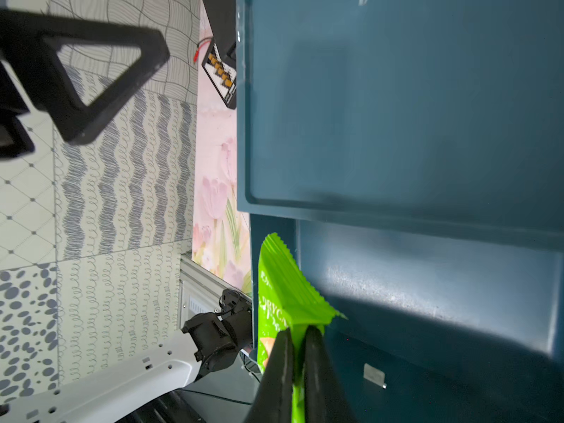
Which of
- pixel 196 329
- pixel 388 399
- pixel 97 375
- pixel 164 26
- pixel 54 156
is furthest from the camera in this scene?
pixel 164 26

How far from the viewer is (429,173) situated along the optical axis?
0.098 meters

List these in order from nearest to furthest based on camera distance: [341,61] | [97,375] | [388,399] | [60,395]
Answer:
[341,61], [388,399], [60,395], [97,375]

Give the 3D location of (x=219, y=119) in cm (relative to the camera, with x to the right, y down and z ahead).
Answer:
(-14.3, -19.8, 55.3)

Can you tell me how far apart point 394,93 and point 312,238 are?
135 mm

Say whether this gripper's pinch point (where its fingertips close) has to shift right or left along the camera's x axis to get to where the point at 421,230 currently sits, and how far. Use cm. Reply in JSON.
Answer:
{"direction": "right", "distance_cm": 5.2}

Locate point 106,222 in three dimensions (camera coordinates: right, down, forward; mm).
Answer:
(-390, 22, 555)

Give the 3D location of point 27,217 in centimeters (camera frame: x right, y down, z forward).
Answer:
(-46.3, 1.0, 46.2)

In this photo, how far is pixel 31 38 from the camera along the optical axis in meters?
0.135

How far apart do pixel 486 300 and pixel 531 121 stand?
0.111 m

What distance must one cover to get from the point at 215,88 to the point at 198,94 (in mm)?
86

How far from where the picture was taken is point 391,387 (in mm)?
155

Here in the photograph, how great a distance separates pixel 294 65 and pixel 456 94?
0.088 m

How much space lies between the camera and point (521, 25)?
3.04 inches

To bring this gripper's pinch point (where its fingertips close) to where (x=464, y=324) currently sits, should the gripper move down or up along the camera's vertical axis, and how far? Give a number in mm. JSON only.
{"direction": "down", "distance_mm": 20}

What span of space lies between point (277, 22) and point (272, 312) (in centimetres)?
15.6

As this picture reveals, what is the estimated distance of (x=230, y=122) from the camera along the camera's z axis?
528 millimetres

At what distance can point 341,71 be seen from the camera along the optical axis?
121mm

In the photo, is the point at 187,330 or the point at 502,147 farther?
the point at 187,330

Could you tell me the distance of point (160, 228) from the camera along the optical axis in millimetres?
647

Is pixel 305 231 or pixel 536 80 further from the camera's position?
pixel 305 231

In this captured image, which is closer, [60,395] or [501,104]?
[501,104]

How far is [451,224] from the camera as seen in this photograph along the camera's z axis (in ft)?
0.294

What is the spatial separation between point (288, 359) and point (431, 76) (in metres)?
0.117

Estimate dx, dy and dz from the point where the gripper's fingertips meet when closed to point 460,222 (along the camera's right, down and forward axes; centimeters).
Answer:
(6.5, -4.5, -0.5)

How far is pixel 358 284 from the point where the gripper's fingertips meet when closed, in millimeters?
113

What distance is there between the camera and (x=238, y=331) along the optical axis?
461 millimetres
